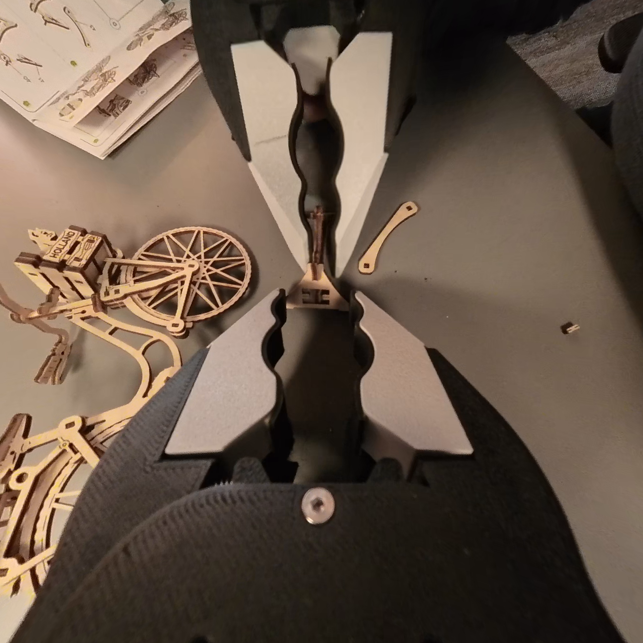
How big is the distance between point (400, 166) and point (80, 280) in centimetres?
19.5

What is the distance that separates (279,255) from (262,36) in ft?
0.313

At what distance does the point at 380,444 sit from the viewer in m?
0.070

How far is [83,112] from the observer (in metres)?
0.181

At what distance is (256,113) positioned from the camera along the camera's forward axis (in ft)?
0.384

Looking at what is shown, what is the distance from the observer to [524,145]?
0.581 feet

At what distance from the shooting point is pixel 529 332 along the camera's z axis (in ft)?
0.465

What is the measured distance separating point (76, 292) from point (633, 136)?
12.23 inches

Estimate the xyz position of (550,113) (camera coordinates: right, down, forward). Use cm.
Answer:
(15.5, -14.1, 18.3)

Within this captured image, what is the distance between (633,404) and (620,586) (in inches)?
2.96

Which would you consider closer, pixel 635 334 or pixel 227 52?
pixel 227 52

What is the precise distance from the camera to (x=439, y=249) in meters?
0.160

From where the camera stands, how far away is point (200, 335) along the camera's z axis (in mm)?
155

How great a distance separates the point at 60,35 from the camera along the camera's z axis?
21.6cm

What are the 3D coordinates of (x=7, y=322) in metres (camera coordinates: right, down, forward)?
(-0.193, 0.000, 0.166)

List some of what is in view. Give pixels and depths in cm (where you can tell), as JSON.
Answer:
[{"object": "loose curved wooden strip", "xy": [383, 239], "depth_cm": 16.1}, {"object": "small trapezoid wooden plate", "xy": [306, 286], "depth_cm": 14.5}, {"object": "thin dark wooden strut", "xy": [317, 236]}, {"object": "grey table", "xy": [487, 278], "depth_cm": 15.2}, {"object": "open instruction booklet", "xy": [87, 69]}, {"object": "part-built wooden bicycle model", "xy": [181, 278], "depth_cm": 15.0}]

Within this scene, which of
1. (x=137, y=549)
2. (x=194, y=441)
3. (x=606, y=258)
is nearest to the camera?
(x=137, y=549)

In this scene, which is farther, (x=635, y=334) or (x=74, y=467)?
(x=635, y=334)
